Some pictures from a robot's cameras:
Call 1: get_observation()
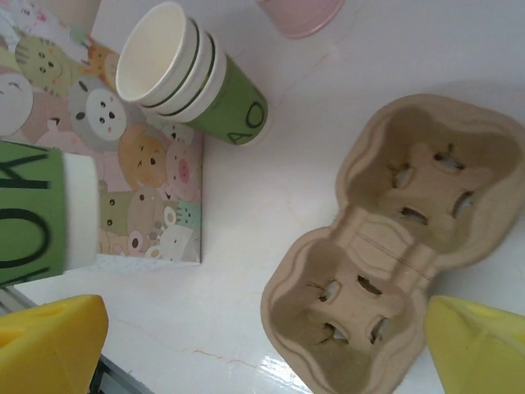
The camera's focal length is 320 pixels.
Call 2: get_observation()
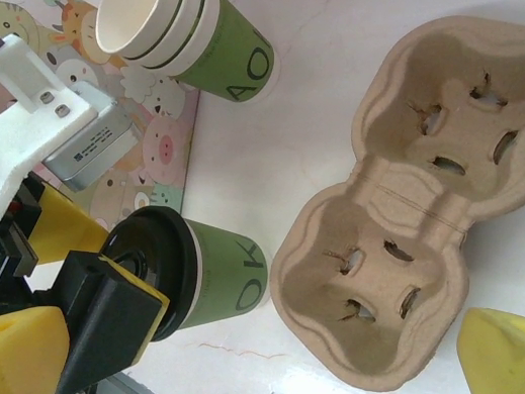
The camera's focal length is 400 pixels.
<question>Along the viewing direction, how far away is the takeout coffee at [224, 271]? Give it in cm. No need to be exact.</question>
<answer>27</answer>
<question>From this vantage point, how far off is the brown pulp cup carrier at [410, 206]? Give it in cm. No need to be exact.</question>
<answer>22</answer>
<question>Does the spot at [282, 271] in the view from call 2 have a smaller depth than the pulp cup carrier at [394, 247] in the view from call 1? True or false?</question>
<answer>False.</answer>
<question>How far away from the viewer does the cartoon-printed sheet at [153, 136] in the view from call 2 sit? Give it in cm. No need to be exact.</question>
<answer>38</answer>
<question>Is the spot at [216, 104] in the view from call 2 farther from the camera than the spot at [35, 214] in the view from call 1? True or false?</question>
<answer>True.</answer>
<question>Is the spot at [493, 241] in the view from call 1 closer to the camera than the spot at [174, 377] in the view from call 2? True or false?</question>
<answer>True.</answer>
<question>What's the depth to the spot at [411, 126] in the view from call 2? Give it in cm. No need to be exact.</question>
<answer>26</answer>
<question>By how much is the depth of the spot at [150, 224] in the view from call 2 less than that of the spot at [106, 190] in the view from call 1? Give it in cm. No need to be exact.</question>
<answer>4</answer>
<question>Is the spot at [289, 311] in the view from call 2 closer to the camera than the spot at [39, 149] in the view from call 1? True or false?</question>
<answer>False.</answer>
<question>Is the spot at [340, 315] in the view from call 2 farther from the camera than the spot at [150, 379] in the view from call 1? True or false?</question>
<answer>False.</answer>
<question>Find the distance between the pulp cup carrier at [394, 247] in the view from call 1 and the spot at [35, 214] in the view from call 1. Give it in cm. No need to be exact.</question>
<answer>20</answer>
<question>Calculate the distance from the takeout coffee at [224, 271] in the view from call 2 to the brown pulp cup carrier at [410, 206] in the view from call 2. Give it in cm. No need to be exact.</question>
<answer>13</answer>
